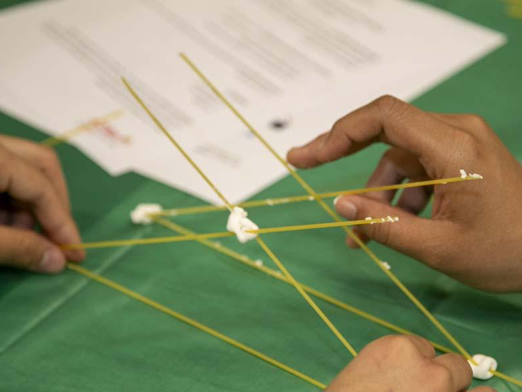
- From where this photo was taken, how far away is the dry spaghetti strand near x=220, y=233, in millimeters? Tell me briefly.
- The camera is separated from the dry spaghetti strand near x=220, y=233 by 678 millimeters.
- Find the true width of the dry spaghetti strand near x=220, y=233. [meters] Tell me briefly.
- The dry spaghetti strand near x=220, y=233 is roughly 0.002 meters across.
